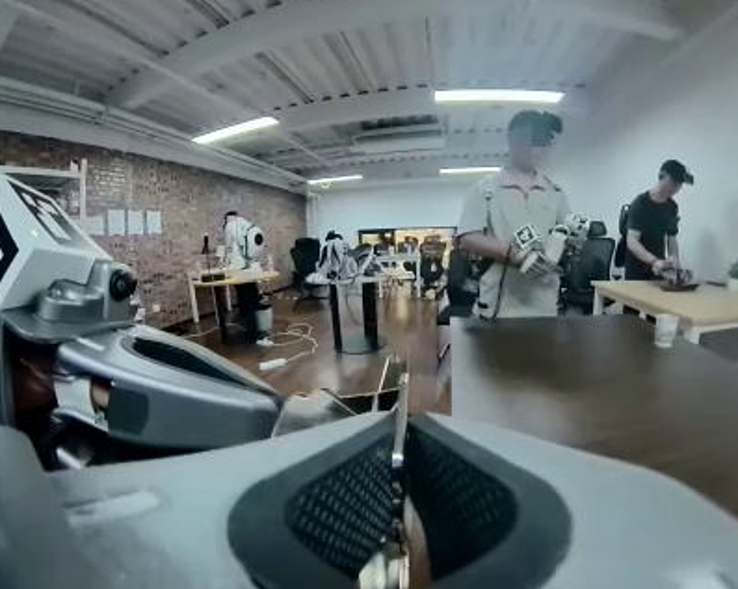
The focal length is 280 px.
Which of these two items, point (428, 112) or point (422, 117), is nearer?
point (428, 112)

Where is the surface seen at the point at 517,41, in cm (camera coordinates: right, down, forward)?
(137.9, -246.7, 188.7)

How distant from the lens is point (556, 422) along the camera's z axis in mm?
421

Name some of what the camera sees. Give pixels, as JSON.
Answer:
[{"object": "clip", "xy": [393, 576]}]

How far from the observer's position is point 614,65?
1777 millimetres

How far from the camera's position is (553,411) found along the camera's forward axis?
1.487ft

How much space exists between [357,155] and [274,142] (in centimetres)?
154.9

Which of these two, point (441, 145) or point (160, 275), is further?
point (441, 145)

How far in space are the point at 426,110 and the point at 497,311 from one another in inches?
124.40

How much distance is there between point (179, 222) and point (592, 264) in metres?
5.403

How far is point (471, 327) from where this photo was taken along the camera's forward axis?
0.967 metres

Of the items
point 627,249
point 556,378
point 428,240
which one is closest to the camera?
point 556,378

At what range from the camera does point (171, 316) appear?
372.2 cm

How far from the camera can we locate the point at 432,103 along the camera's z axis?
3054mm

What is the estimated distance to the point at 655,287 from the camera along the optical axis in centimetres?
127.6

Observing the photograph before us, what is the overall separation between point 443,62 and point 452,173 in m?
2.434

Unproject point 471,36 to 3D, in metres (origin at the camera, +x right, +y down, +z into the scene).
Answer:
(0.893, -2.439, 1.924)

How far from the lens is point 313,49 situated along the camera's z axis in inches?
87.56
